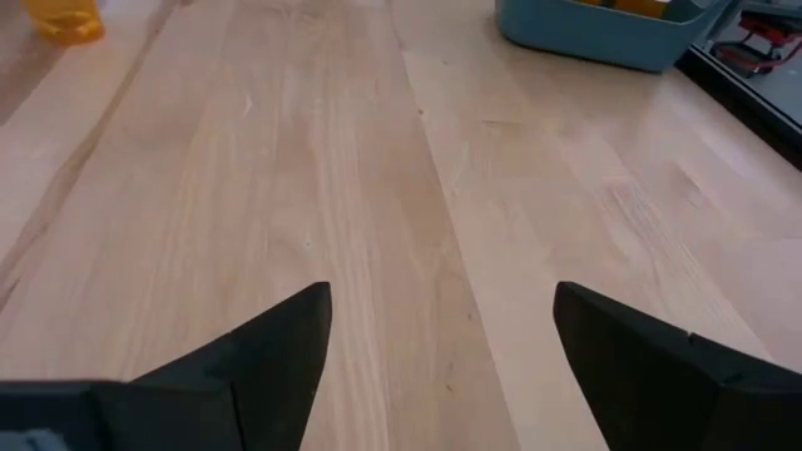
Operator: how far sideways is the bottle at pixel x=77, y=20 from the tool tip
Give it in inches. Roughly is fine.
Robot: left: 9
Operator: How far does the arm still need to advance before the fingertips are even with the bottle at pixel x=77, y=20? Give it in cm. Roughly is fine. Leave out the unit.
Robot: 20
